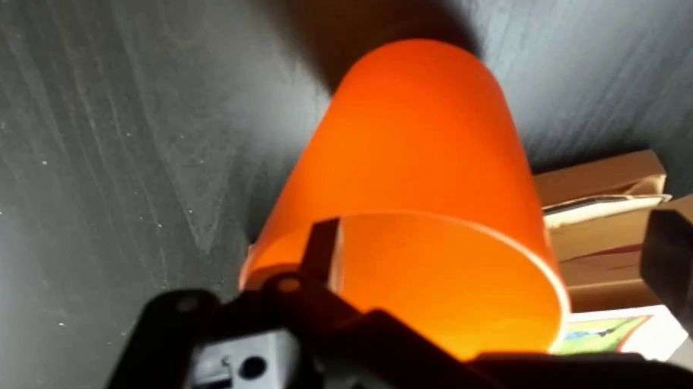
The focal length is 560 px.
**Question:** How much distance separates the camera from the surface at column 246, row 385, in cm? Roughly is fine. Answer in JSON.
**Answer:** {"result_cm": 12}

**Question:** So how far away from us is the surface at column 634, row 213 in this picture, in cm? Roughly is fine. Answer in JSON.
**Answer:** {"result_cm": 22}

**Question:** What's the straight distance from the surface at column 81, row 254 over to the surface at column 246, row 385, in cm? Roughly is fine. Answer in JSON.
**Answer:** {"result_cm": 16}

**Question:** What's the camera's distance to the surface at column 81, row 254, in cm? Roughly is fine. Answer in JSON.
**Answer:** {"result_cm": 25}

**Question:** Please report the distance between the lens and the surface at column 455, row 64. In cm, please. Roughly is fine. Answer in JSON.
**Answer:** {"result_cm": 17}

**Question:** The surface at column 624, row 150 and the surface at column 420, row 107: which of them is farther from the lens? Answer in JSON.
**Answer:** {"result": "surface at column 624, row 150"}

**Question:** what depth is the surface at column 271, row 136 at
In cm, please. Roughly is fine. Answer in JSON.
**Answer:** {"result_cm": 21}

